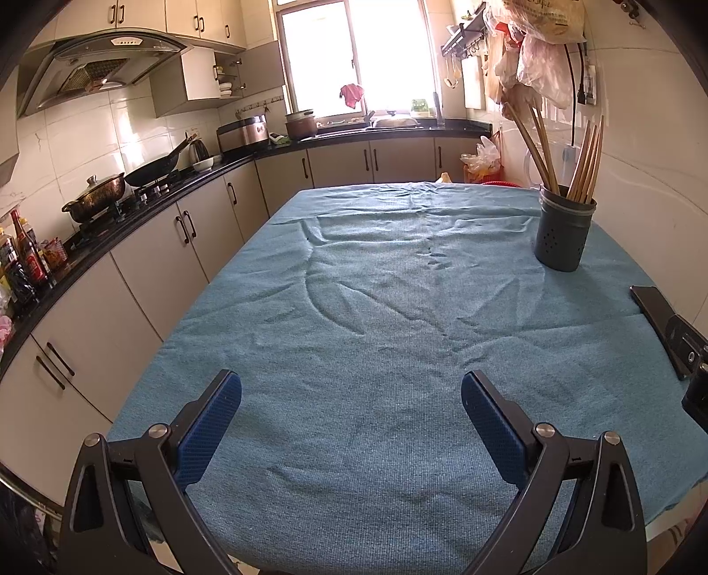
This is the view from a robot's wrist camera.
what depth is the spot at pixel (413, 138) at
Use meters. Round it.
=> The camera is 1.29m from the spot at pixel (413, 138).
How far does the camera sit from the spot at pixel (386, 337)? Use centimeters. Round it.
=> That's 24cm.
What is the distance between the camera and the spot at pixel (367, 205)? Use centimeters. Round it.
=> It's roughly 51cm from the lens.
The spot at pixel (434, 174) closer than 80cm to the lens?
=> No
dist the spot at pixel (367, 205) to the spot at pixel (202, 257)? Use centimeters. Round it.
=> It comes to 92cm.
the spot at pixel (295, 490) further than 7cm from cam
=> Yes
